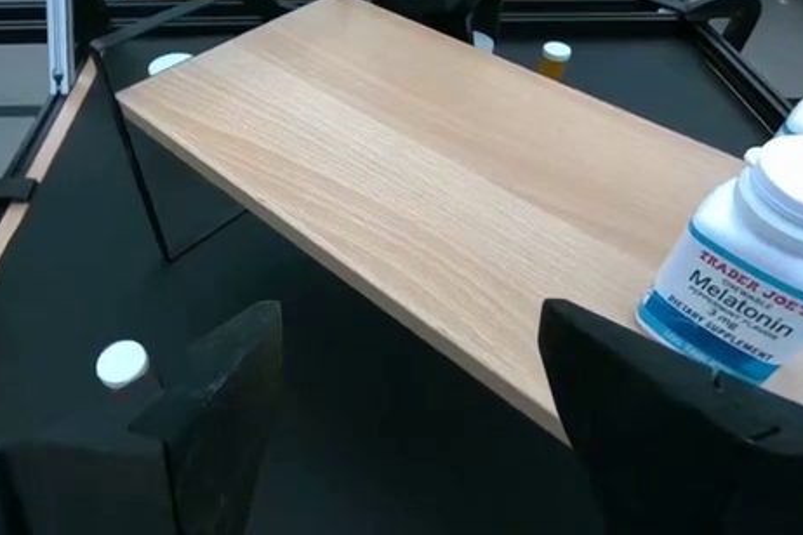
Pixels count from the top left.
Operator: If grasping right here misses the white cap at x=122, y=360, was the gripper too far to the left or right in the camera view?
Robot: Right
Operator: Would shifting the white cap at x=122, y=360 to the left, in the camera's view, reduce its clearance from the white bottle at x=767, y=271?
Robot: No
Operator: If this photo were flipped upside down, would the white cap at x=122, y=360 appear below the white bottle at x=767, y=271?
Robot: No
